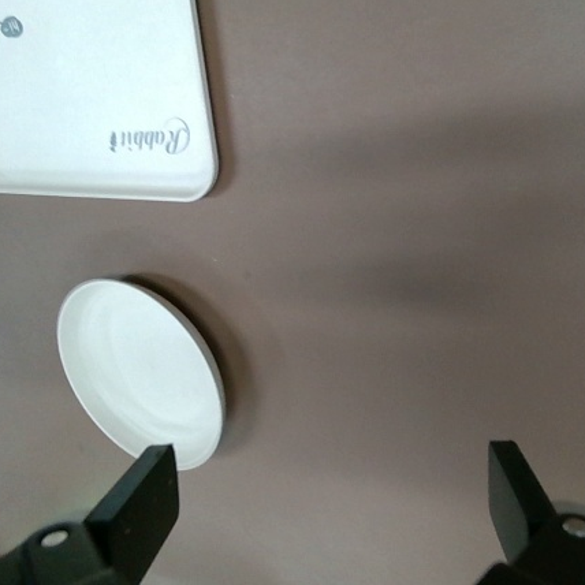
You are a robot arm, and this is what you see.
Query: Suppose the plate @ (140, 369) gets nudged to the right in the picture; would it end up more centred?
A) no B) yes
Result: B
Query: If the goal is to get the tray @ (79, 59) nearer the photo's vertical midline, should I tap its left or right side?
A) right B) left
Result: B
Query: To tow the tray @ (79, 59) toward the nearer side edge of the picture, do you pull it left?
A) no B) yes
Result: B
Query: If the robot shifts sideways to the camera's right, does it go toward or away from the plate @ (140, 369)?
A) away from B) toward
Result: A
